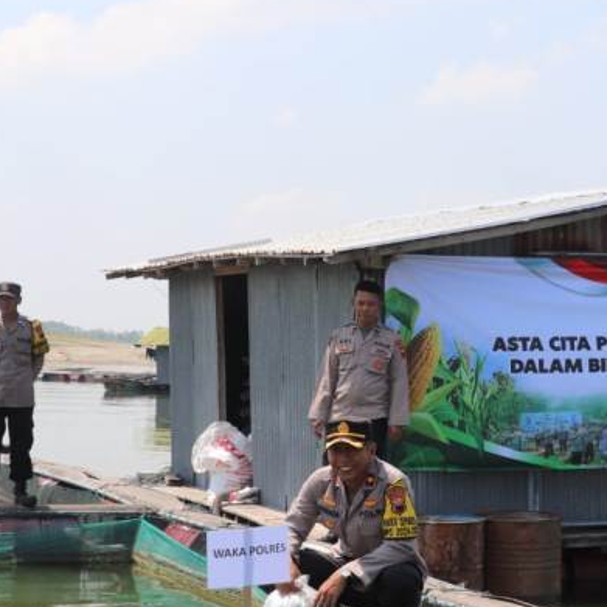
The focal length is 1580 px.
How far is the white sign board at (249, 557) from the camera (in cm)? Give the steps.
Opposite edges: (206, 557), (291, 557)
Physical span ≈ 37.2 cm
Apparent span = 291 - 206 = 85 px
Depth = focal length · physical span / apparent span = 1580 · 37.2 / 85 = 691.5 cm
